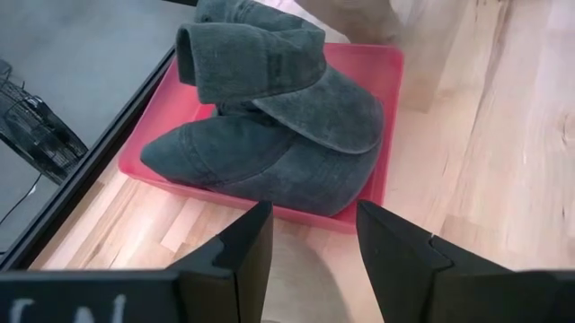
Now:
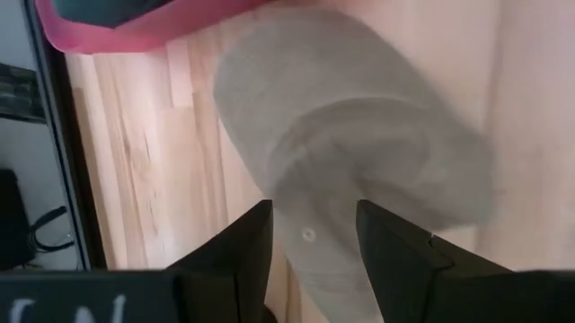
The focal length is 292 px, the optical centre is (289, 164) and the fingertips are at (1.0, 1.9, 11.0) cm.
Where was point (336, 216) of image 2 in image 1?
out of view
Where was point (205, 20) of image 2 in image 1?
[225, 202]
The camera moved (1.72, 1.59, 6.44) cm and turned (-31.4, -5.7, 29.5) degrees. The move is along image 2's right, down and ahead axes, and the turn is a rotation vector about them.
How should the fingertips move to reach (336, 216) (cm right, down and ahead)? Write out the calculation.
Same point in image 1: out of view, so can't triangulate
Estimated depth ≈ 18.0 cm
Right of the camera = (x − centre x) × depth / focal length = (336 − 289) × 18.0 / 292 = 2.9 cm
Down from the camera = (y − centre y) × depth / focal length = (216 − 164) × 18.0 / 292 = 3.2 cm
From the fingertips = (right, down, depth) − fingertips = (2.9, 3.2, 18.0) − (1.0, 1.9, 11.0) = (1.9, 1.3, 7.0) cm
Would the fingertips close on that exact spot? no
